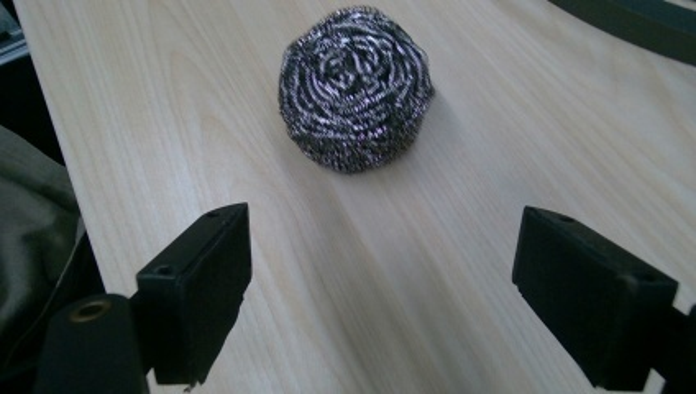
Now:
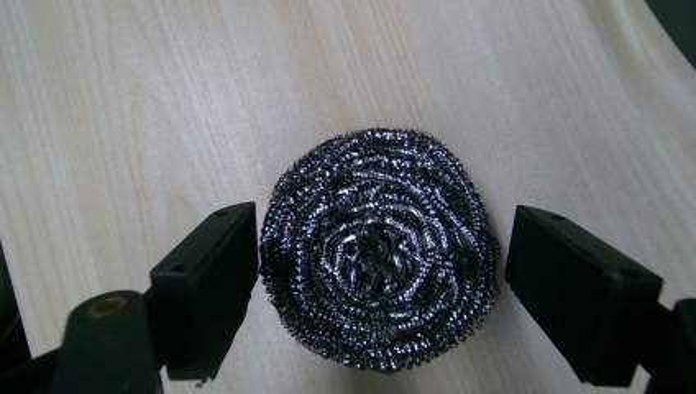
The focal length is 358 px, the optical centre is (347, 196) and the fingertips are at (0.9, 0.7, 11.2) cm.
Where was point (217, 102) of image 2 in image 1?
[232, 55]
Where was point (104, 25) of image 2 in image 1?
[147, 19]
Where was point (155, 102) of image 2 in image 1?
[187, 61]
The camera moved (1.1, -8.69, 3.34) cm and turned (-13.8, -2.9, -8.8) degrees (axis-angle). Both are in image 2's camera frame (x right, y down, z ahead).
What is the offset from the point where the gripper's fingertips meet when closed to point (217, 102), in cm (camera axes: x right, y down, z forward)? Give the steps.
In image 1: (232, 55)
Lens distortion: small
With the camera's turn undone = (232, 55) rotated by (13.8, 2.9, 8.8) degrees = (270, -72)
Disparity in y = -72 - 102 = -174 px
Pixels from centre = -72 - 196 = -268 px
Depth = (focal length · move down - pixels from centre · move ahead) / disparity = (358 · (-8.69) - (-268) · 3.34) / (-174) = (-3111.02 - (-895.12)) / (-174) = -2215.9 / (-174) = 12.7 cm
Right of the camera = (x - centre x) · depth / focal length = (217 - 347) · 12.7 / 358 = -4.6 cm
Down from the camera = (y - centre y) · depth / focal length = (102 - 196) · 12.7 / 358 = -3.3 cm
Offset = (right, down, depth) - fingertips = (-4.6, -3.3, 12.7) - (0.9, 0.7, 11.2) = (-5.5, -4.0, 1.5) cm
Between the fingers? no
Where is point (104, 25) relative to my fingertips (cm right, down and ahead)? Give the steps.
In image 1: (147, 19)
Lens distortion: small
With the camera's turn undone = (147, 19) rotated by (13.8, 2.9, 8.8) degrees = (177, -132)
Disparity in y = -132 - 25 = -157 px
Pixels from centre = -132 - 196 = -328 px
Depth = (focal length · move down - pixels from centre · move ahead) / disparity = (358 · (-8.69) - (-328) · 3.34) / (-157) = (-3111.02 - (-1095.52)) / (-157) = -2015.5 / (-157) = 12.8 cm
Right of the camera = (x - centre x) · depth / focal length = (104 - 347) · 12.8 / 358 = -8.7 cm
Down from the camera = (y - centre y) · depth / focal length = (25 - 196) · 12.8 / 358 = -6.1 cm
Offset = (right, down, depth) - fingertips = (-8.7, -6.1, 12.8) - (0.9, 0.7, 11.2) = (-9.6, -6.8, 1.6) cm
Between the fingers? no
